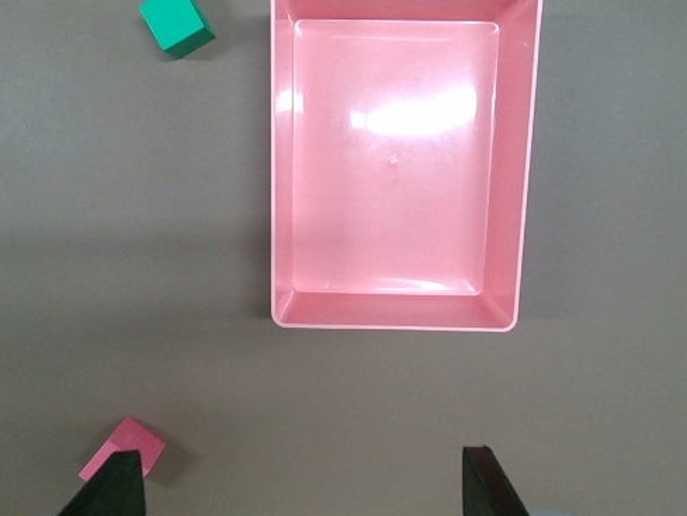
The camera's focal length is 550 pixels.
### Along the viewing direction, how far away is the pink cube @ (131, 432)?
25.5in.

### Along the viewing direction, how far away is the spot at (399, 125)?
23.4in.

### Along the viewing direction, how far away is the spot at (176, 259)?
24.8in.

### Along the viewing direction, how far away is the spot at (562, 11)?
22.4in.

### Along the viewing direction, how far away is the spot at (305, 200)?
24.1in.

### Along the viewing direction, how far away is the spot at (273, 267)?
20.8in.

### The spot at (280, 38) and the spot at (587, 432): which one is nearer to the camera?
The spot at (280, 38).

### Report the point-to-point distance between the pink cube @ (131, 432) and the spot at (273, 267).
11.8in.

